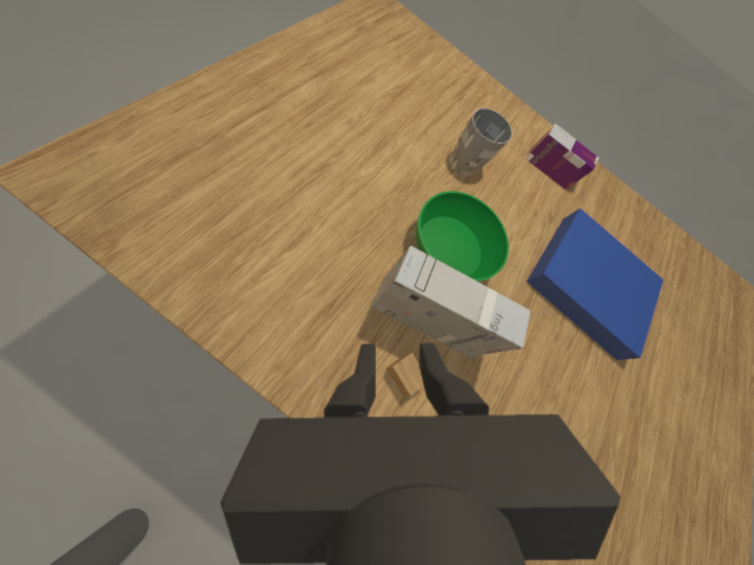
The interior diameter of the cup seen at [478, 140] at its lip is 6.7 centimetres.
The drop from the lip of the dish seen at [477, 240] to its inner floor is 4.3 centimetres.
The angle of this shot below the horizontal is 65°.
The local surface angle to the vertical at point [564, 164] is 0°.
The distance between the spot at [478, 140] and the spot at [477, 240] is 15.3 centimetres.
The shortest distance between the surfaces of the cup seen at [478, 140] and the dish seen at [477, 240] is 7.6 centimetres.
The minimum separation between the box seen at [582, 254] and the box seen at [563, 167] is 7.4 centimetres.
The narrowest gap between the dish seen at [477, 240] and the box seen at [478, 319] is 2.7 centimetres.
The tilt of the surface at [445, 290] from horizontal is 0°.
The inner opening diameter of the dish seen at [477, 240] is 13.8 centimetres.
